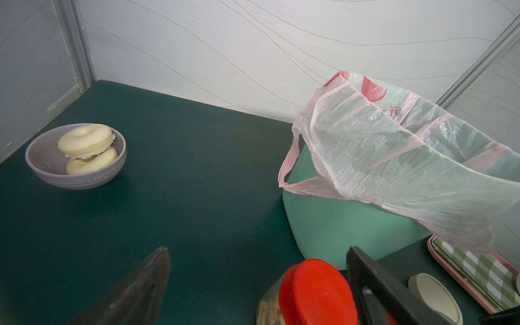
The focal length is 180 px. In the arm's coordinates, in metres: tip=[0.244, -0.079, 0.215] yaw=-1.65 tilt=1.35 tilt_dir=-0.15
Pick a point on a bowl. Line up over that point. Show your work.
Bowl: at (46, 154)
Spot straight below the gripper: below the picture
Offset right in the picture ≈ -0.273 m
Offset up in the picture ≈ 0.166 m
Picture right, in the arm's axes = (cos(yaw), sin(yaw)) = (cos(-1.65), sin(-1.65)) = (-0.079, -0.997)
Picture up, in the arm's axes = (-sin(yaw), cos(yaw)) = (0.997, -0.079)
Move = offset right · picture right + offset up · picture up = -0.273 · (-0.079, -0.997) + 0.166 · (0.997, -0.079) = (0.187, 0.259) m
Goal = tip + move = (0.244, -0.079) + (0.187, 0.259) = (0.431, 0.180) m
Length of the move = √(0.187² + 0.259²) = 0.319 m
Lined up already (within 0.02 m)? 0.319 ≥ 0.02, so no
